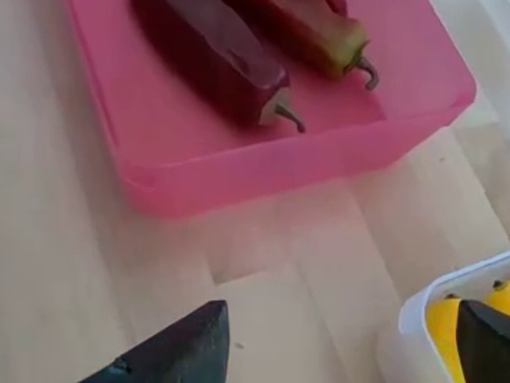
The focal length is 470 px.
- Relative to the TCP, is the peppers near <211, 51> off to the right? Write 1 for yes and 0 for no.
- 0
- How far forward along the gripper's pointing direction does the peppers near <211, 51> sit relative to the gripper's fingertips?
- Around 6.9 inches
- The peppers near <211, 51>: how far above or below the gripper axis, as the wrist camera sees it?
- Up by 2.6 inches
